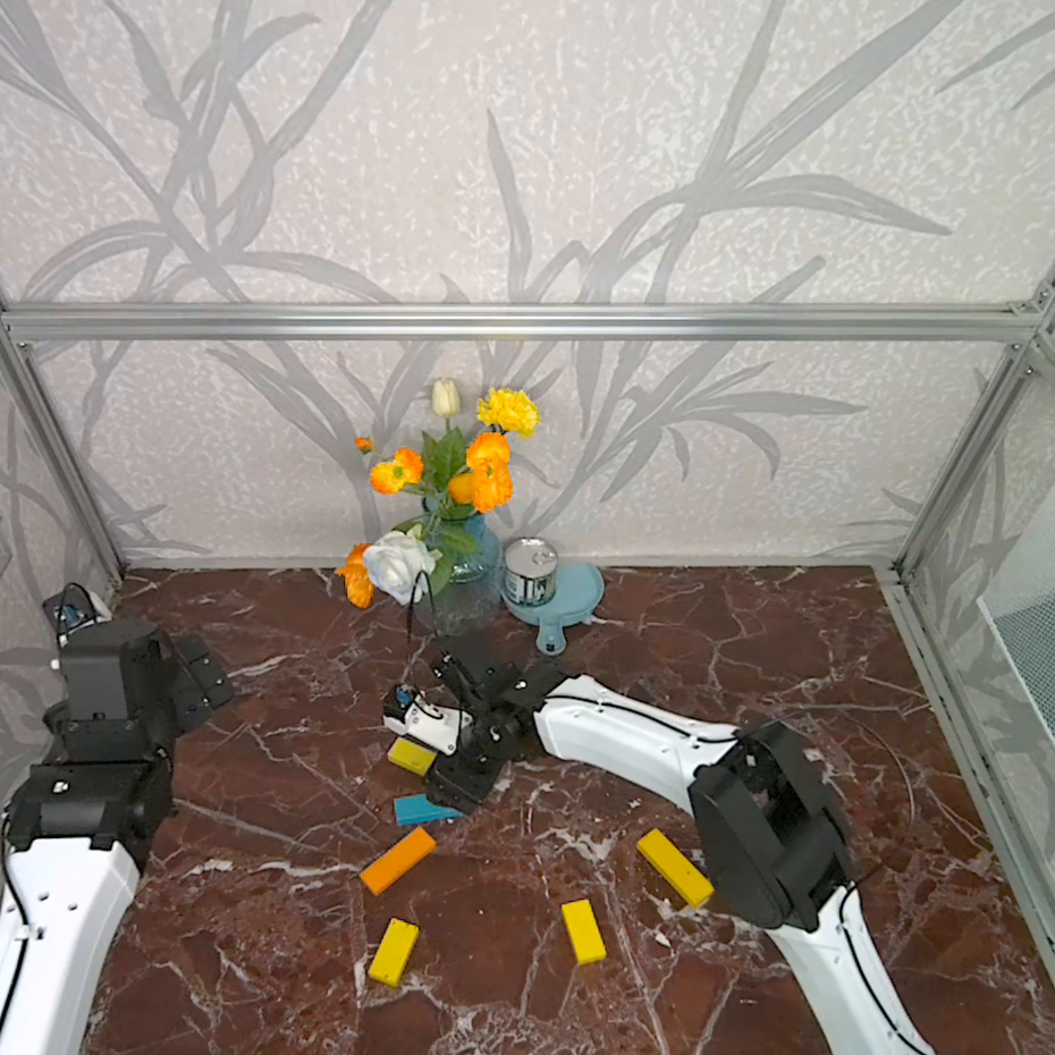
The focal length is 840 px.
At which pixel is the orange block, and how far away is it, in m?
(391, 866), 0.931 m
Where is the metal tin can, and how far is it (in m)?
(531, 560), 1.162 m
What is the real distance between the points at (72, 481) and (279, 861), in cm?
58.6
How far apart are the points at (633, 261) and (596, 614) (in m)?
0.453
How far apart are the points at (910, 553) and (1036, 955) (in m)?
0.590
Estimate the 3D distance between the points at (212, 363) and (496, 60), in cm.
46.7
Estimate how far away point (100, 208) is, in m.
0.879
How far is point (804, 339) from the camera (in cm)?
101.2
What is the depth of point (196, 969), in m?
0.864
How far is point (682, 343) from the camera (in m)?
1.013
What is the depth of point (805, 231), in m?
0.909
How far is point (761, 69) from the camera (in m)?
0.794
